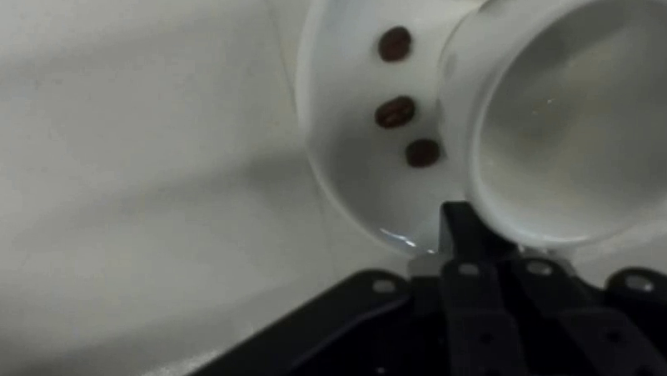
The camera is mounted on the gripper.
**Question:** Please tell me the depth of the point at [637, 243] as seen from the camera. Tell me briefly.
**Answer:** I'd say 232 mm.

**Question:** depth from camera for the point at [544, 258]
Tell me briefly.
**Answer:** 129 mm or so.

**Question:** What distance is the point at [654, 267] from the camera at? Tell me briefly.
**Answer:** Maybe 241 mm.

**Question:** Quick sanity check: the point at [150, 217] more than 80 mm out from the camera? Write 1 for yes and 0 for no.
**Answer:** 1

**Question:** The point at [450, 17] — depth? Tell me briefly.
**Answer:** Estimated at 167 mm.

**Question:** Compute the norm of the vector from the point at [297, 184] to the point at [125, 318]. Tell me briefly.
**Answer:** Best guess: 70 mm.

**Question:** Distance of the point at [297, 184] from the lens? Tell me briefly.
**Answer:** 187 mm, roughly.

